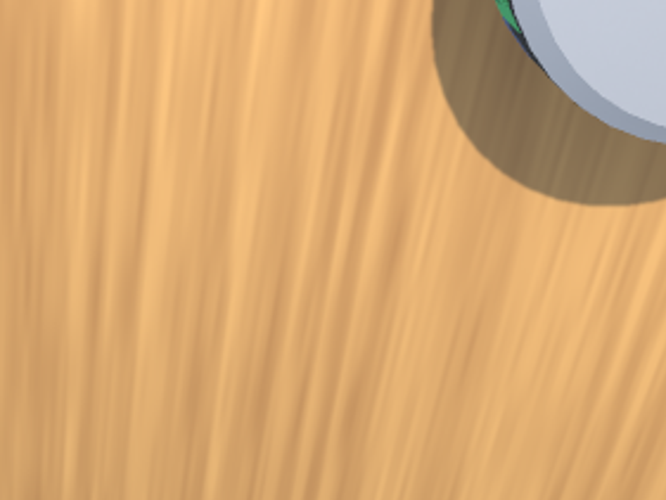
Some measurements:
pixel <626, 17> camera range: 0.176 m.
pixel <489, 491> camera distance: 0.261 m.
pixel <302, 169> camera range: 0.222 m.
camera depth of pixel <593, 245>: 0.232 m.
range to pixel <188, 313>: 0.237 m.
